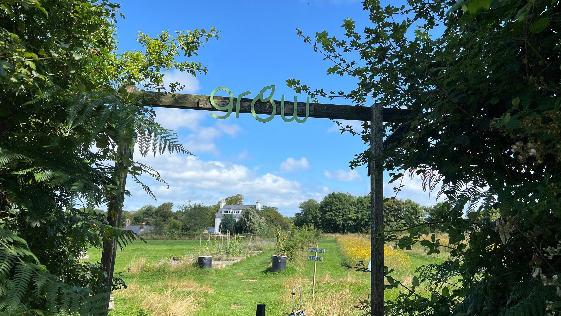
Quick one: depth of the spot at (301, 110)? -> About 5.11 meters
How far back from the lens is the wooden stake at (376, 213)? -> About 4.91 meters
the depth at the spot at (80, 229)? -> About 3.35 meters
What's the length of the vector from the spot at (301, 110) to the wooden stake at (376, 213)? -> About 1.44 meters
How far from the camera would you say the spot at (526, 91) is? -> About 3.58 meters
